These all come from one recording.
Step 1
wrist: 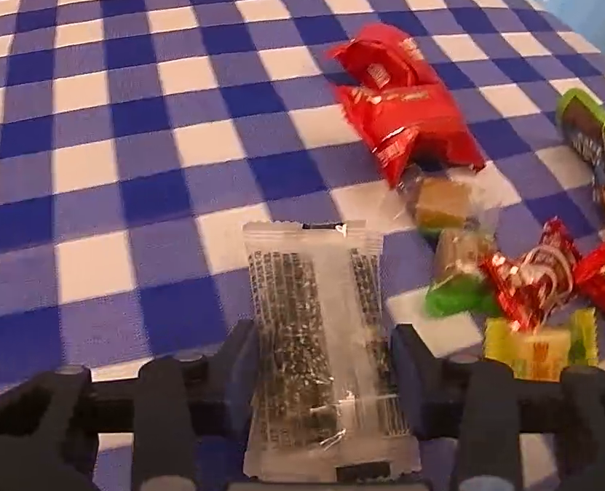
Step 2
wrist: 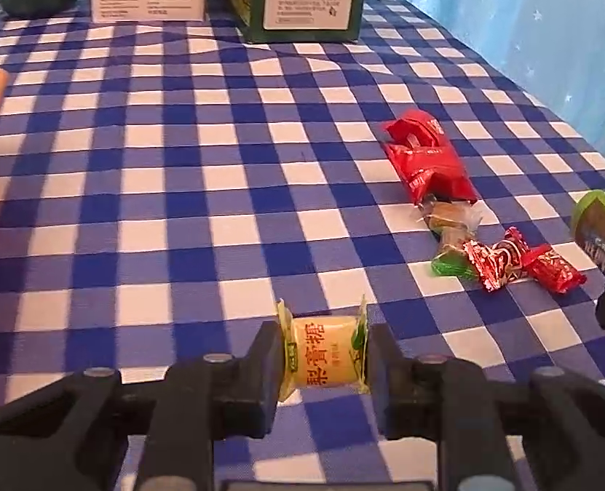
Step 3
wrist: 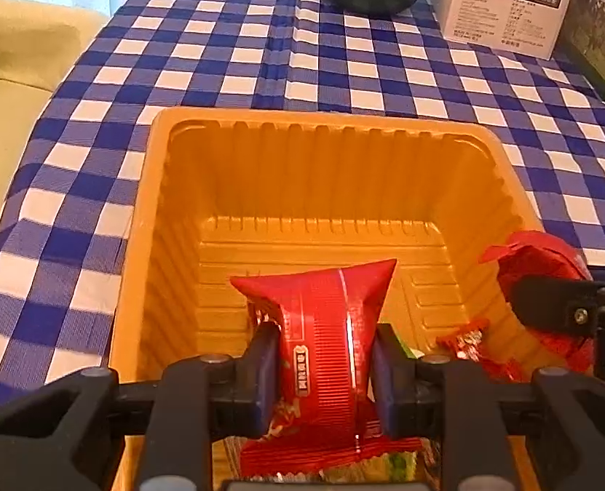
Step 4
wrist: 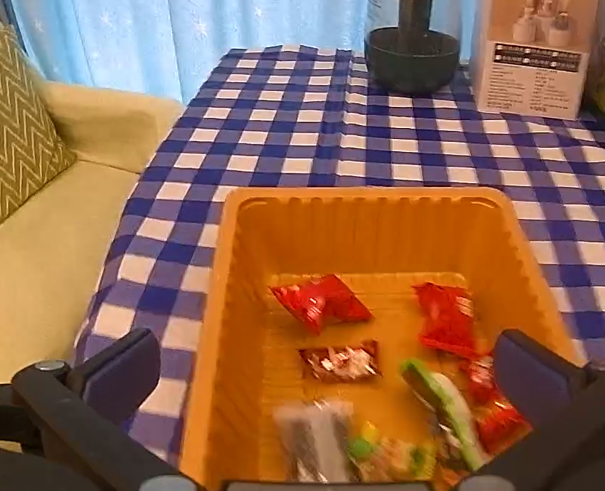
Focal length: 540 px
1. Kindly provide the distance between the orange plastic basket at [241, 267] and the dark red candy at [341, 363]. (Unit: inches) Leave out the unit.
3.7
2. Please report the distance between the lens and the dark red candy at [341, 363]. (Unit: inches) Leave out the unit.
13.6
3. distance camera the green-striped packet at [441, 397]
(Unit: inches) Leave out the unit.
11.8
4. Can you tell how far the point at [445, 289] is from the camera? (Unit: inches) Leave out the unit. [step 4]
14.7
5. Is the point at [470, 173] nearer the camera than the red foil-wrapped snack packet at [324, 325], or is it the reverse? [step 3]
red foil-wrapped snack packet at [324, 325]
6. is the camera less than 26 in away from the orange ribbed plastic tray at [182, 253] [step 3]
yes
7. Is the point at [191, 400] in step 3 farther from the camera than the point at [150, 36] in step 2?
no
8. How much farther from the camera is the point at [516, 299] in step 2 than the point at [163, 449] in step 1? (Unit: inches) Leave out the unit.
9.4
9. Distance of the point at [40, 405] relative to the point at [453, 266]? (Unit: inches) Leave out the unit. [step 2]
10.9
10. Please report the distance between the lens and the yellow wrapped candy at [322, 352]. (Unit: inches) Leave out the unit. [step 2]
5.6
